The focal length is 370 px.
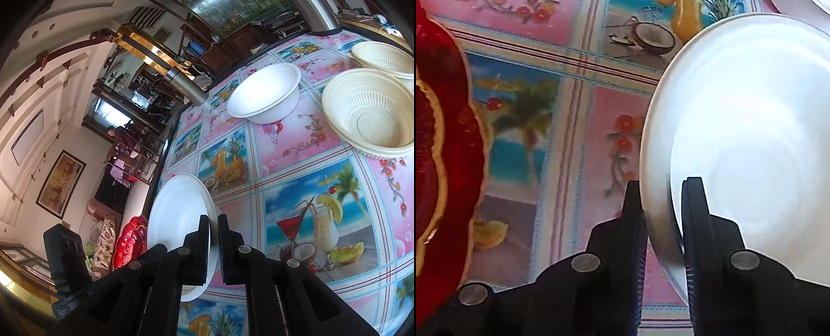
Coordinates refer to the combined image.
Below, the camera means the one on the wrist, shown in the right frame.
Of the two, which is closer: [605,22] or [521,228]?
[521,228]

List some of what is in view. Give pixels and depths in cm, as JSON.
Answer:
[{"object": "white plate", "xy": [776, 133], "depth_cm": 16.1}]

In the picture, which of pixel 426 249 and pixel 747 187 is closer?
pixel 426 249

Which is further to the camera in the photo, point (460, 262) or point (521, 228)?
point (521, 228)

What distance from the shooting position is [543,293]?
76mm

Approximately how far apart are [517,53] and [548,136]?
0.058 meters

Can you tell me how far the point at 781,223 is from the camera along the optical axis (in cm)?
16.0

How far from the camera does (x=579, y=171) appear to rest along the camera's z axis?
199 millimetres

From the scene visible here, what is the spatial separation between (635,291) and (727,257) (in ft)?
0.076

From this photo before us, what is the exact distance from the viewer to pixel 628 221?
10.2cm

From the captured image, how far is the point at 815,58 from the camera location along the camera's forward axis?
14.5 centimetres

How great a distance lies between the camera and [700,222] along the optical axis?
10.0cm

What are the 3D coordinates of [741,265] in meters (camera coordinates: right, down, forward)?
(0.026, 0.023, 0.081)

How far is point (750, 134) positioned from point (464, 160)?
0.411ft

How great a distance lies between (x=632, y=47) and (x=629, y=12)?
0.034 metres

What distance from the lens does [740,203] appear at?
0.159 metres

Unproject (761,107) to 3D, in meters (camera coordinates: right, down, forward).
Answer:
(0.062, -0.026, 0.157)

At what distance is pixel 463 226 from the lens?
135 millimetres
